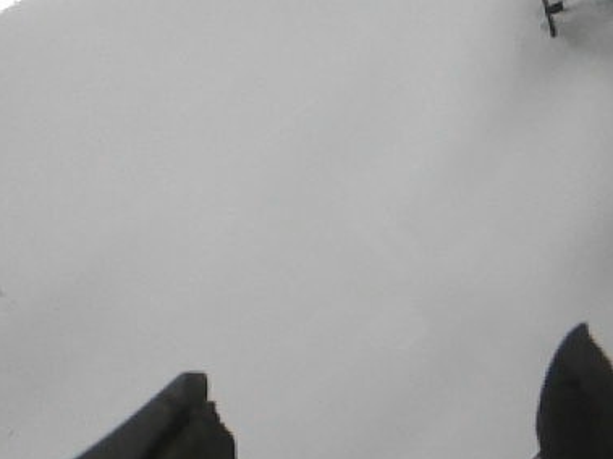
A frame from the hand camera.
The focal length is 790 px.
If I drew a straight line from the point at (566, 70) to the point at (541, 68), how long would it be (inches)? 0.6 in
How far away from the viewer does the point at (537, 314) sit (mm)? 423 mm
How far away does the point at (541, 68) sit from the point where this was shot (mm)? 390 mm
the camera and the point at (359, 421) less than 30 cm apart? no
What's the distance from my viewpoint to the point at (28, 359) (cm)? 33.4 cm
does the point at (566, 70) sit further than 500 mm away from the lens no
